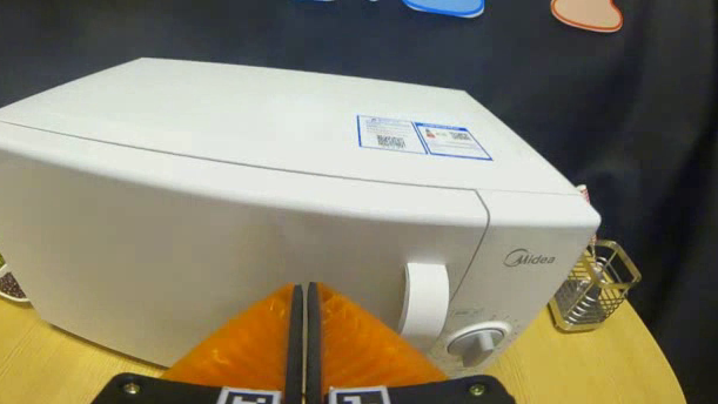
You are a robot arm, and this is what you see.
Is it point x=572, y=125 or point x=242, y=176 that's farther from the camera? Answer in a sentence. Point x=572, y=125 is further away.
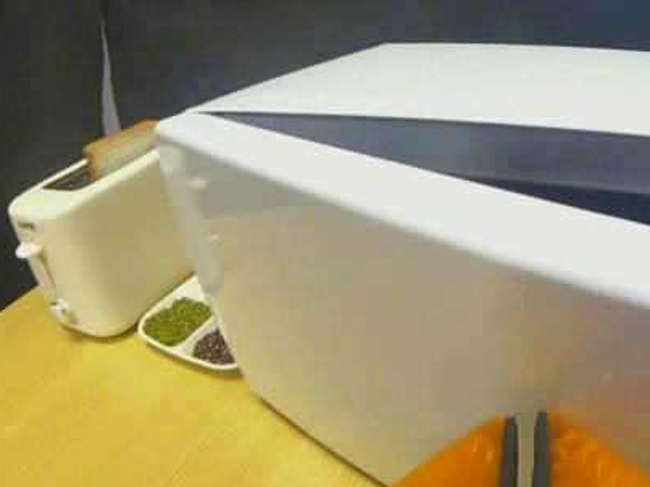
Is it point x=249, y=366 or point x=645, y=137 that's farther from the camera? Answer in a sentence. Point x=249, y=366 is further away.
